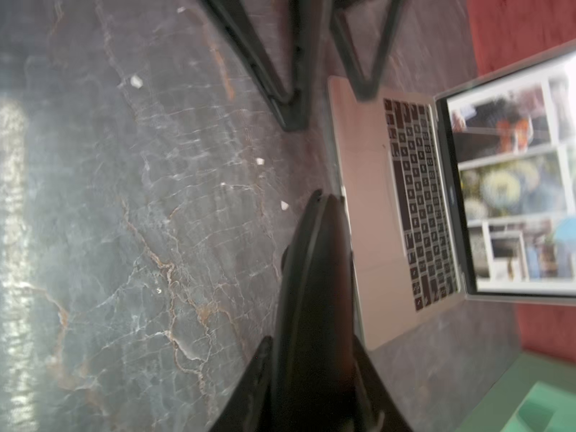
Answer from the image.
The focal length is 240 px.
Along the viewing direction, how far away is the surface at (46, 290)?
17.4cm
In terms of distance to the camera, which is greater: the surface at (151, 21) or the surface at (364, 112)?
the surface at (364, 112)
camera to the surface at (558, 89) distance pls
28.5cm
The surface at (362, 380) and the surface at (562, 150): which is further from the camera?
the surface at (562, 150)
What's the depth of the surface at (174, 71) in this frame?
22.1cm
